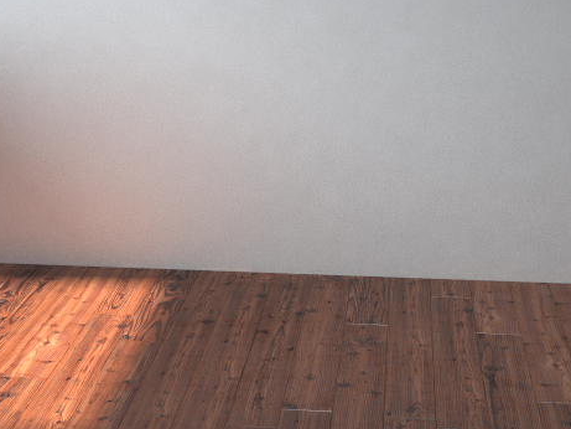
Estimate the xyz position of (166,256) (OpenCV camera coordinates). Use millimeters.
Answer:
(-422, 140, 3957)

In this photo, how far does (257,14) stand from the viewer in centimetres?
365

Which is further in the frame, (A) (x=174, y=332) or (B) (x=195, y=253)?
(B) (x=195, y=253)

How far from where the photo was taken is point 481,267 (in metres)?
3.83

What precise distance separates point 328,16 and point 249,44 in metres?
0.29

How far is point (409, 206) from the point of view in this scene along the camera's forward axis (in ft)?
12.5

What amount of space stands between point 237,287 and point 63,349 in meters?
0.68

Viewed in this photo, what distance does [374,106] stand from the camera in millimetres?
3702

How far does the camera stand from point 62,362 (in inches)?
129

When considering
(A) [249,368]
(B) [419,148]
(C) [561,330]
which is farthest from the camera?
(B) [419,148]

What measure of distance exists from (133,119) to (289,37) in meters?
0.63

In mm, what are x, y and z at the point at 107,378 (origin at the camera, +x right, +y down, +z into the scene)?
(-498, 444, 3187)

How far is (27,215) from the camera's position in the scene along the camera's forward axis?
397 centimetres

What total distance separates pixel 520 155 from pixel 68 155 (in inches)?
62.0

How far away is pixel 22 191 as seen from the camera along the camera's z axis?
3.95 metres

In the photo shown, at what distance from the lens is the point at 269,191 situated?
384 cm

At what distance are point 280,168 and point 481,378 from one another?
3.42ft

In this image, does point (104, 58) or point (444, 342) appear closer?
point (444, 342)

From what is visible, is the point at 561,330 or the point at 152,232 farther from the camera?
the point at 152,232

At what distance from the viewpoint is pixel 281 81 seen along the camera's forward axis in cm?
371

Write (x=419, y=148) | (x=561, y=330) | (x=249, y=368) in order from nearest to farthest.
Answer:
(x=249, y=368) < (x=561, y=330) < (x=419, y=148)

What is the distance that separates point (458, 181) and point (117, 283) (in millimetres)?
1222

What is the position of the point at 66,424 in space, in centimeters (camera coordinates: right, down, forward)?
(-56, 52, 295)
